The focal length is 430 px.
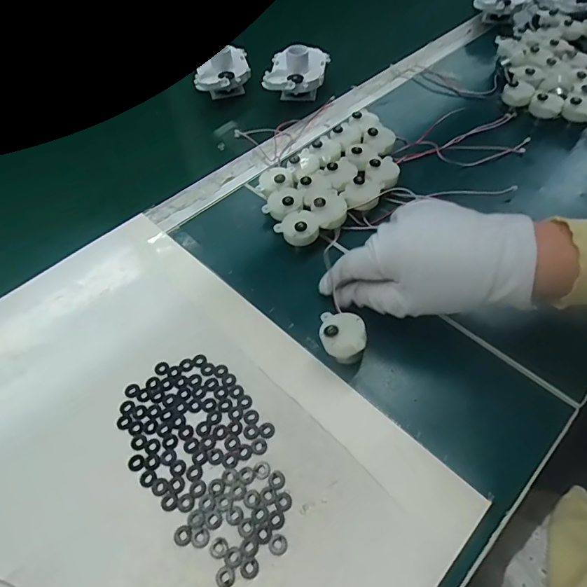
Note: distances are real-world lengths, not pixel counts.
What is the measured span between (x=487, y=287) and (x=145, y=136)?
89.4 centimetres

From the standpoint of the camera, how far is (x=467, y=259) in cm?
27.1

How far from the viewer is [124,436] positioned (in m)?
0.289

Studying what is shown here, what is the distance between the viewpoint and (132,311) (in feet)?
1.153

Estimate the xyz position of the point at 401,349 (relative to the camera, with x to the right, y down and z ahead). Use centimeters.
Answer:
(8.1, 4.2, 32.1)

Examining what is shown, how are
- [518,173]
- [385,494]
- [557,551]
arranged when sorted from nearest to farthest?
[385,494]
[557,551]
[518,173]

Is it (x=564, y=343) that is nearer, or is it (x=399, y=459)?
(x=399, y=459)

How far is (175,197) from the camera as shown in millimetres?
435

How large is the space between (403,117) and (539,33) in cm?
21.7

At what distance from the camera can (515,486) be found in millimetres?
262

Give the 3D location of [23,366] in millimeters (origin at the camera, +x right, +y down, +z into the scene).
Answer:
(-205, 56, 323)

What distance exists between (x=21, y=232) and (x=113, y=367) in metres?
0.744

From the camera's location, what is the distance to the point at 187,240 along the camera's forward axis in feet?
1.297

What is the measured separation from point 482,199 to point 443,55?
281 mm

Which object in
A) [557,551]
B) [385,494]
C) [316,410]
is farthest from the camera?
[557,551]

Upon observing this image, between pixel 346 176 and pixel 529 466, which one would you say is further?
pixel 346 176

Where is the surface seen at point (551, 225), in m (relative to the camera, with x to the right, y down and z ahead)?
(0.167, -0.044, 0.275)

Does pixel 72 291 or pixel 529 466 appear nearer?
pixel 529 466

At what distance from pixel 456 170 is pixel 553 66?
7.48 inches

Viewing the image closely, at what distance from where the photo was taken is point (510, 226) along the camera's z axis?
0.910 feet

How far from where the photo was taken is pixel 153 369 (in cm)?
32.0

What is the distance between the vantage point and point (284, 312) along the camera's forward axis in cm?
34.7

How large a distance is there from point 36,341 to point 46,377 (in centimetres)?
3.9
